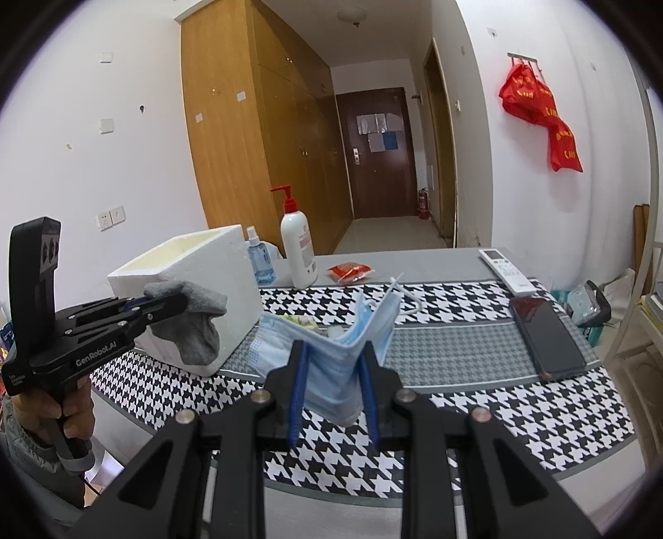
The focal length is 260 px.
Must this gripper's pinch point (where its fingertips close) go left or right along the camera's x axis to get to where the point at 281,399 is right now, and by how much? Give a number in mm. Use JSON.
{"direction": "left", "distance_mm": 18}

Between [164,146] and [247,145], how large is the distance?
0.570 metres

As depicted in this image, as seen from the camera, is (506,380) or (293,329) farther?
(506,380)

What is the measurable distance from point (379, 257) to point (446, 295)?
0.217 metres

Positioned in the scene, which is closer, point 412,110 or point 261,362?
point 261,362

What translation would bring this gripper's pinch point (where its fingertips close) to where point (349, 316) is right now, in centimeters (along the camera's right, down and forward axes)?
(2.6, 1.6, 26.4)

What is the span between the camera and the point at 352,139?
3.413 m

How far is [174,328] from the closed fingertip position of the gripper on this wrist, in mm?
159

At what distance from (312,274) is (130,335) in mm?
394

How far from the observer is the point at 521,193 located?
102.2 centimetres

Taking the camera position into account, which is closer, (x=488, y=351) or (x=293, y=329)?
(x=293, y=329)

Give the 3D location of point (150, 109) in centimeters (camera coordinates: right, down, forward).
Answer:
(-113.4, -107.7, 99.3)

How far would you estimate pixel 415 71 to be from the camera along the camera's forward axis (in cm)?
244.6

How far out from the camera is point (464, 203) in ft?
5.420

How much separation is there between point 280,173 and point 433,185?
2158mm

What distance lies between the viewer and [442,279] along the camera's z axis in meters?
0.443

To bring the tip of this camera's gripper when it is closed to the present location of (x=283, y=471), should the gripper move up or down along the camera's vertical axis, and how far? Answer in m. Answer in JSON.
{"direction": "down", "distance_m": 0.136}

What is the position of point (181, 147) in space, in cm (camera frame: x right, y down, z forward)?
(-103.1, -92.2, 133.9)

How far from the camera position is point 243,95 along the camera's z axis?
1.192 metres

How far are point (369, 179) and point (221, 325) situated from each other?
3.788 meters

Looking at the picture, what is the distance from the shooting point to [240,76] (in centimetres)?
112.3

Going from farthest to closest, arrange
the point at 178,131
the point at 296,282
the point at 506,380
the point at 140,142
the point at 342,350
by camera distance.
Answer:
1. the point at 178,131
2. the point at 140,142
3. the point at 296,282
4. the point at 506,380
5. the point at 342,350

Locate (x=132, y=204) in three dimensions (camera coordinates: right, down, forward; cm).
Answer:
(-110.9, -43.1, 103.9)

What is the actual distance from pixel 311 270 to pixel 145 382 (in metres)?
0.372

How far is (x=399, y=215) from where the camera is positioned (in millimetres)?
3831

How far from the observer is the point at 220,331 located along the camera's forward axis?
1.059 feet

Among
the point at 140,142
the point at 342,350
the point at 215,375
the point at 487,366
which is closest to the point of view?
the point at 342,350
